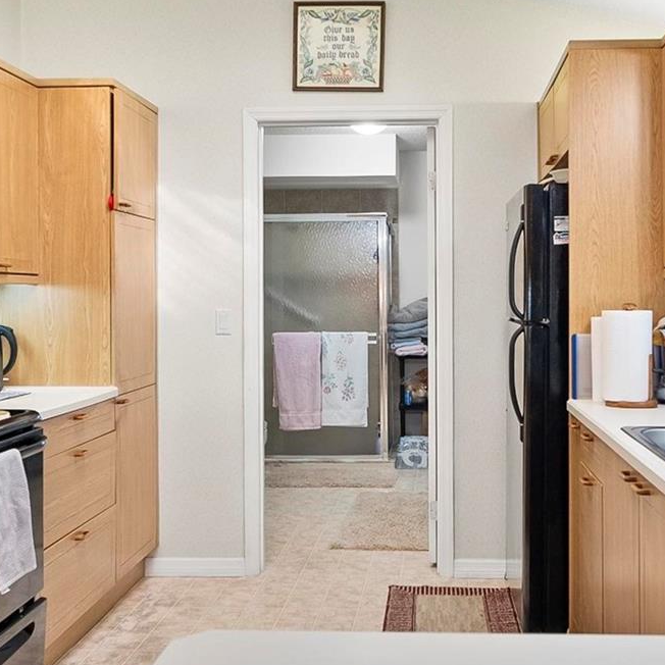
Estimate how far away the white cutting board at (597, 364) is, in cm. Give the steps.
Edges: (596, 316), (597, 401)
Real span ≈ 29.8 cm
Span in the image = √((597 − 596)² + (401 − 316)²) = 85 px
Focal length ≈ 860 px
Depth = focal length × real span ÷ span in the image = 860 × 29.8 ÷ 85 = 301.5 cm
